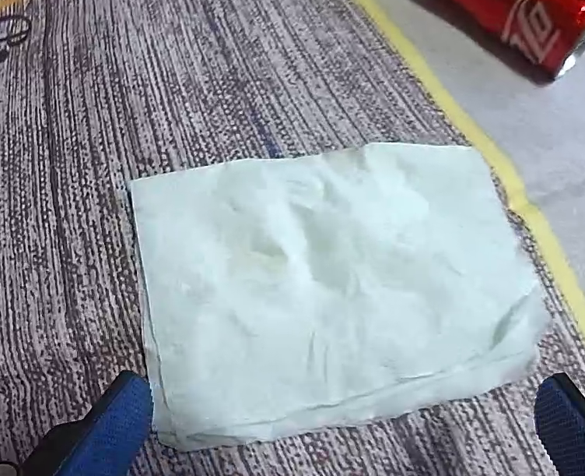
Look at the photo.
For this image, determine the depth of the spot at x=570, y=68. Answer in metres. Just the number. 0.232
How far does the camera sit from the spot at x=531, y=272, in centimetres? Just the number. 16.0
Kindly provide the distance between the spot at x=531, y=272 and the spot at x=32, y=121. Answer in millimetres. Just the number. 216
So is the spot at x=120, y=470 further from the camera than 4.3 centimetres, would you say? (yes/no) Yes
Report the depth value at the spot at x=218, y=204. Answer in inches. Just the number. 6.2
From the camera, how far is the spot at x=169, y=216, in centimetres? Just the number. 15.3
